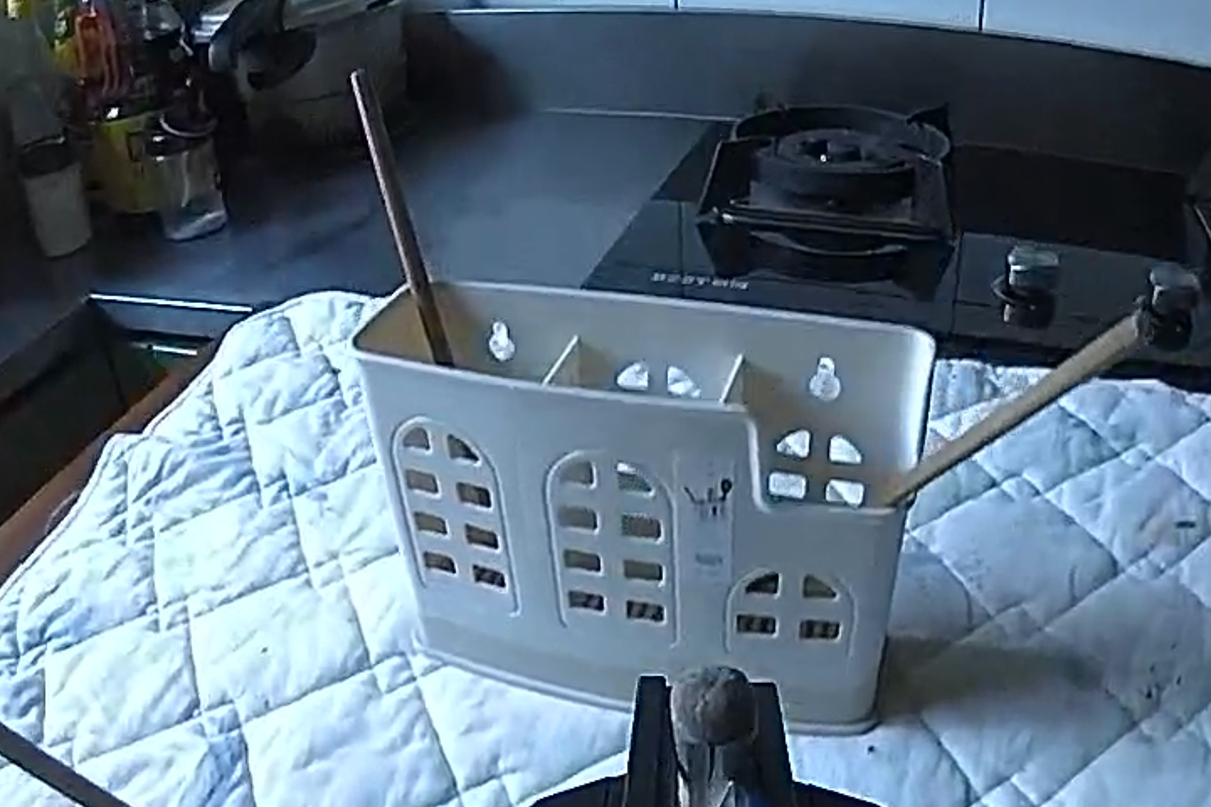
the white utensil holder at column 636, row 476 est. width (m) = 0.185
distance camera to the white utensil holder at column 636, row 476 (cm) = 33.3
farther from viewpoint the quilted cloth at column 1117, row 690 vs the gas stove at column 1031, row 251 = gas stove
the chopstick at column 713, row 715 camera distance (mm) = 114
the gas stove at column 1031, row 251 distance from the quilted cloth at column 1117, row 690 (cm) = 42.1
